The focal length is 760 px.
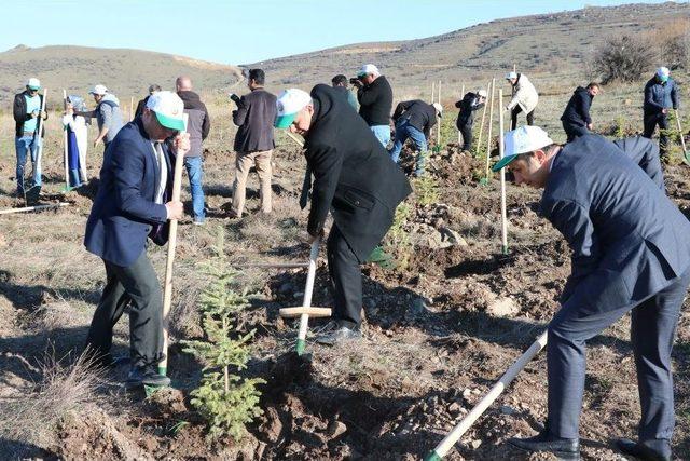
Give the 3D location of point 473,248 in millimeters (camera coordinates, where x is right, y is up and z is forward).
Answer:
(1398, -199, 8281)

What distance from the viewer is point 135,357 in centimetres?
494

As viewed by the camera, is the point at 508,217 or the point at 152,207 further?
the point at 508,217

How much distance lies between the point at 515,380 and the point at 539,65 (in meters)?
66.3

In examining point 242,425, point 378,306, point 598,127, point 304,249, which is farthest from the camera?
point 598,127

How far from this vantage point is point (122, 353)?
5789 millimetres

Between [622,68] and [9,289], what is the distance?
2828cm

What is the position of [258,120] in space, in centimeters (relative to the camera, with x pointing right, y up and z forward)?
(-108, 136, 947)

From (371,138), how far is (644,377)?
2.37m

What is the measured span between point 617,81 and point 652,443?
2898cm

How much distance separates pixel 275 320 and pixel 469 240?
11.1ft

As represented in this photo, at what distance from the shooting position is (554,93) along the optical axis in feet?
95.3

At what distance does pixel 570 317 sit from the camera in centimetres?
354

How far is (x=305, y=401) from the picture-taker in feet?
15.7

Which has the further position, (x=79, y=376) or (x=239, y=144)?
(x=239, y=144)

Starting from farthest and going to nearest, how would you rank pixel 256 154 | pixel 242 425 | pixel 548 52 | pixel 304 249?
pixel 548 52 → pixel 256 154 → pixel 304 249 → pixel 242 425

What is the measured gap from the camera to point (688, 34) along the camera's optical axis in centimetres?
3306

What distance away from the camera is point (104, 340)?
5.29 meters

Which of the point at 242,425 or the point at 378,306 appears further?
the point at 378,306

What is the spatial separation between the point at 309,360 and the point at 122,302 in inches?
53.3

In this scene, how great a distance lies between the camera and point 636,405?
4.57m

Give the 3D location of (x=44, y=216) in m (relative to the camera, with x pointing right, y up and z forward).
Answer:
(-4.14, 0.19, 10.52)

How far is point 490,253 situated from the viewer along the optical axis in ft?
26.9
